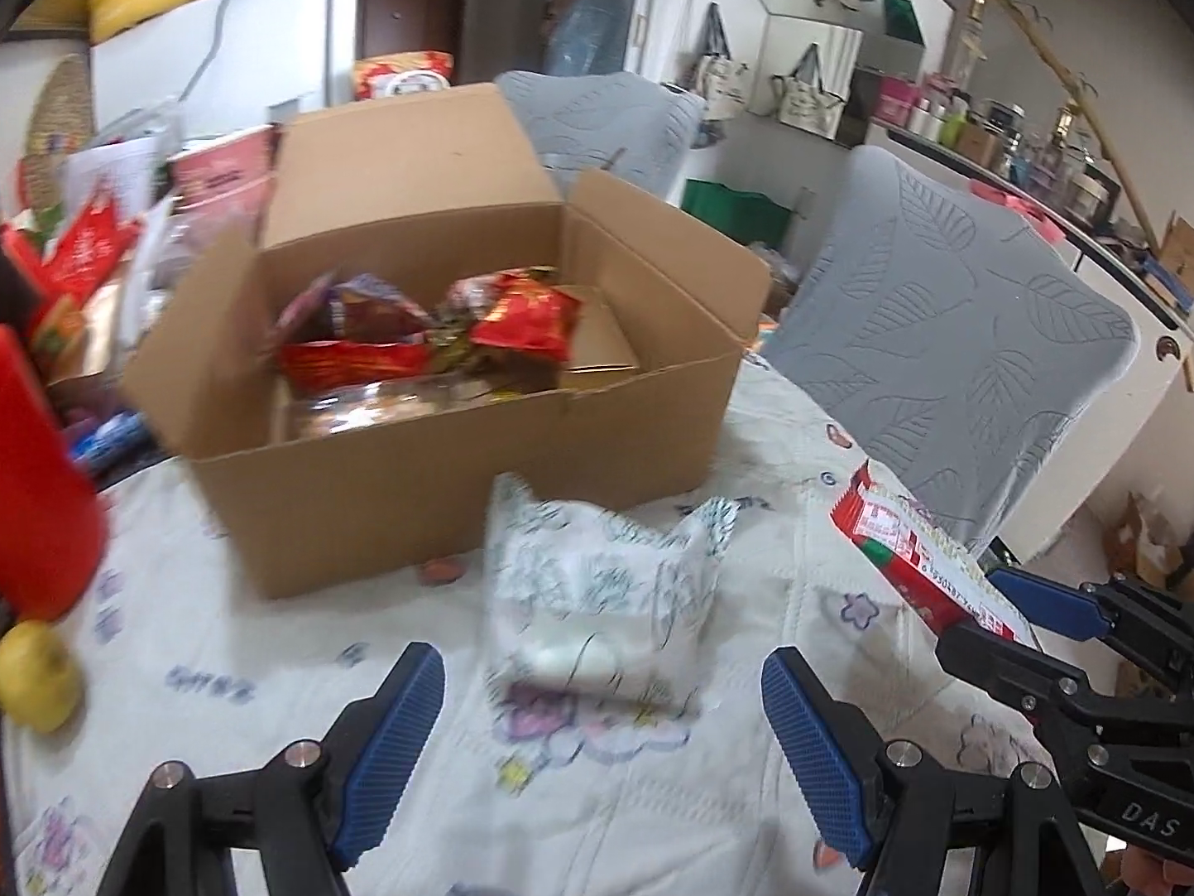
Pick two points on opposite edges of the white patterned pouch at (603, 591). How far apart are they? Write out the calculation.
Real size ≈ 6.9 cm
Edges: (592, 699), (612, 512)
Size in pixels = √((612 - 592)² + (699 - 512)²) = 188 px
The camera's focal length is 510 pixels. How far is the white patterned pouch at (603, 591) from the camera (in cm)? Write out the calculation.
Depth = focal length × real size / size in pixels = 510 × 6.9 / 188 = 18.7 cm
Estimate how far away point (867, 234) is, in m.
0.506
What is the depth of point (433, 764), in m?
0.162
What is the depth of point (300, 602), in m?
0.196
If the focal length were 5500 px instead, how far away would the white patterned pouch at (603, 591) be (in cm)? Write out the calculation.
Depth = focal length × real size / size in pixels = 5500 × 6.9 / 188 = 201.9 cm
